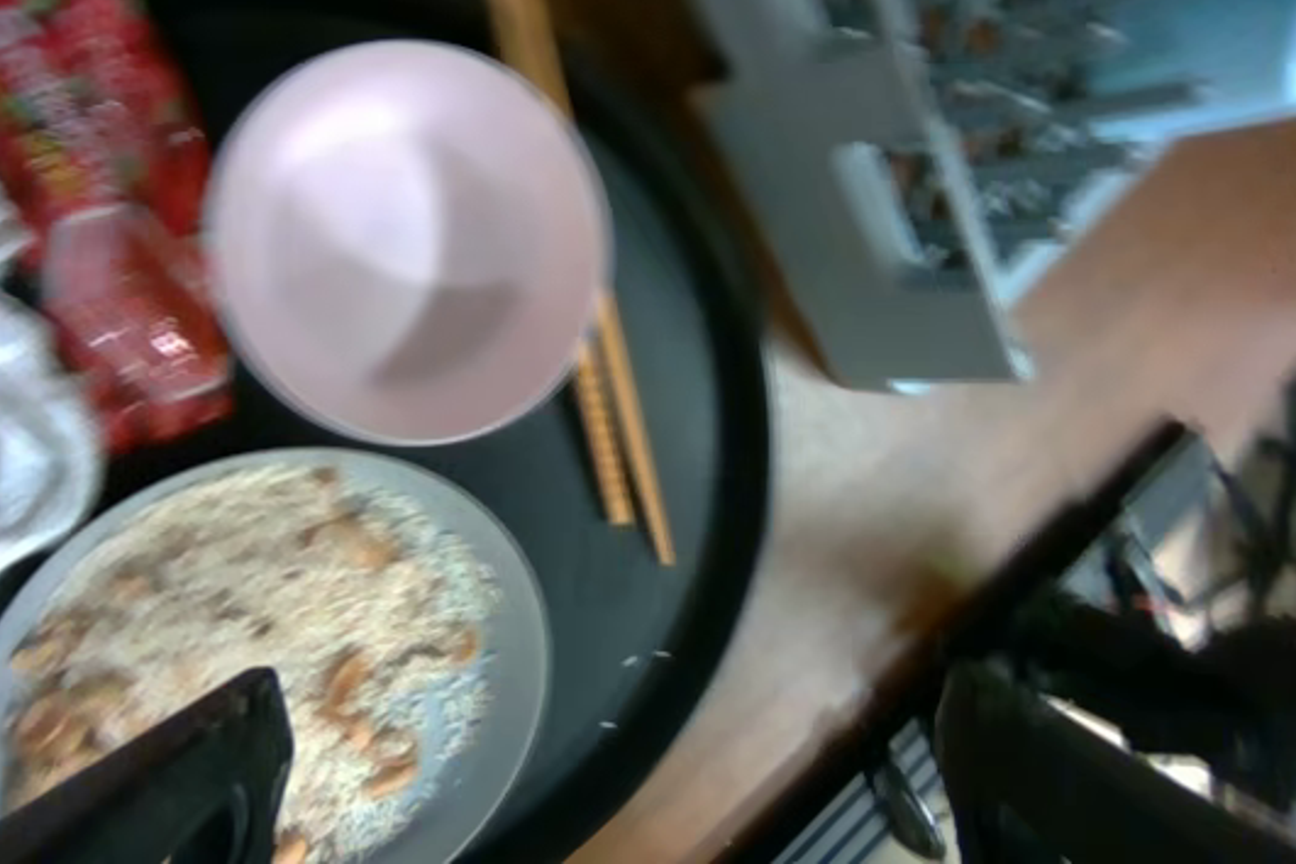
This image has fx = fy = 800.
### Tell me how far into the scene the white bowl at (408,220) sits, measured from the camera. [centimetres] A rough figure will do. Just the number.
28

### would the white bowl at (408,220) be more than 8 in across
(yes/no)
No.

